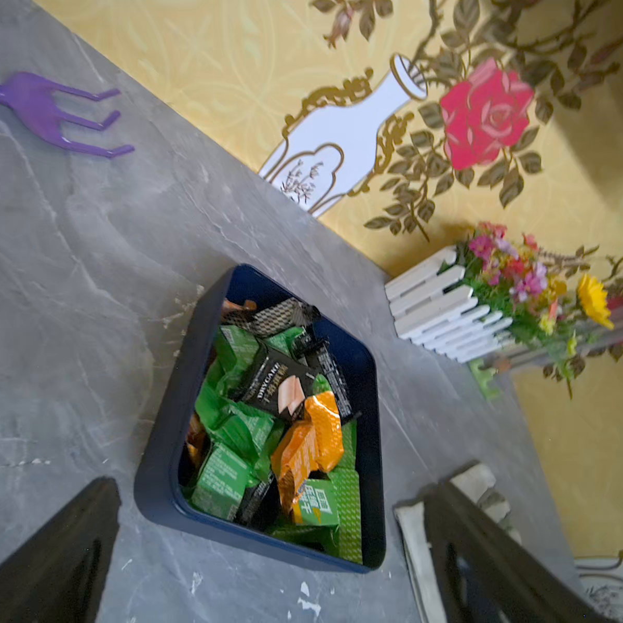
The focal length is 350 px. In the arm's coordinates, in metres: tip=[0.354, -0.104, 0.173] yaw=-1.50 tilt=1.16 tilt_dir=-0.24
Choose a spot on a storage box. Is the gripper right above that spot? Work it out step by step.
Storage box: pixel (160, 500)
Spot straight below the gripper: (104, 527)
Offset right in the picture ≈ 0.019 m
Offset up in the picture ≈ 0.012 m
Picture right, in the arm's axes = (cos(yaw), sin(yaw)) = (cos(-1.50), sin(-1.50)) = (0.071, -0.997)
Picture up, in the arm's axes = (-sin(yaw), cos(yaw)) = (0.997, 0.071)
Move = offset right * picture right + offset up * picture up = 0.019 * (0.071, -0.997) + 0.012 * (0.997, 0.071) = (0.013, -0.018) m
Goal = tip + move = (0.354, -0.104) + (0.013, -0.018) = (0.367, -0.122) m
Length of the move = sqrt(0.013^2 + (-0.018)^2) = 0.022 m
Lined up (within 0.02 m)? 0.022 >= 0.02, so no
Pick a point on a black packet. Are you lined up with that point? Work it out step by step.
Black packet: pixel (274, 368)
Spot straight below the gripper: (104, 527)
Offset right in the picture ≈ 0.083 m
Offset up in the picture ≈ 0.094 m
Picture right, in the arm's axes = (cos(yaw), sin(yaw)) = (cos(-1.50), sin(-1.50)) = (0.071, -0.997)
Picture up, in the arm's axes = (-sin(yaw), cos(yaw)) = (0.997, 0.071)
Move = offset right * picture right + offset up * picture up = 0.083 * (0.071, -0.997) + 0.094 * (0.997, 0.071) = (0.100, -0.076) m
Goal = tip + move = (0.354, -0.104) + (0.100, -0.076) = (0.454, -0.180) m
Length of the move = sqrt(0.100^2 + (-0.076)^2) = 0.126 m
Lined up (within 0.02 m)? 0.126 >= 0.02, so no
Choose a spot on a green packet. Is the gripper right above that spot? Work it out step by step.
Green packet: pixel (222, 478)
Spot straight below the gripper: (104, 527)
Offset right in the picture ≈ 0.062 m
Offset up in the picture ≈ 0.027 m
Picture right, in the arm's axes = (cos(yaw), sin(yaw)) = (cos(-1.50), sin(-1.50)) = (0.071, -0.997)
Picture up, in the arm's axes = (-sin(yaw), cos(yaw)) = (0.997, 0.071)
Move = offset right * picture right + offset up * picture up = 0.062 * (0.071, -0.997) + 0.027 * (0.997, 0.071) = (0.031, -0.060) m
Goal = tip + move = (0.354, -0.104) + (0.031, -0.060) = (0.385, -0.164) m
Length of the move = sqrt(0.031^2 + (-0.060)^2) = 0.068 m
Lined up (within 0.02 m)? 0.068 >= 0.02, so no
